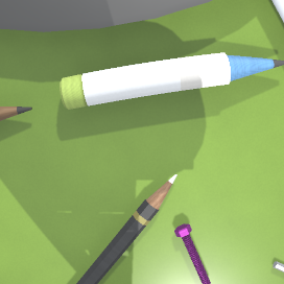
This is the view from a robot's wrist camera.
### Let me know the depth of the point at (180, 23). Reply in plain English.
Seen from the camera, the point at (180, 23) lies at a depth of 13.5 cm.

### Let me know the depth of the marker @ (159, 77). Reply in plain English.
Seen from the camera, the marker @ (159, 77) lies at a depth of 12.4 cm.

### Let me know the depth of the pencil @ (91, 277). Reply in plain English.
Seen from the camera, the pencil @ (91, 277) lies at a depth of 13.5 cm.

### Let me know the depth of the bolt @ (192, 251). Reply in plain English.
Seen from the camera, the bolt @ (192, 251) lies at a depth of 13.6 cm.

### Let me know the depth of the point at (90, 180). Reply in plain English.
Seen from the camera, the point at (90, 180) lies at a depth of 13.9 cm.

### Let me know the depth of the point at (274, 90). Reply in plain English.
Seen from the camera, the point at (274, 90) lies at a depth of 13.7 cm.

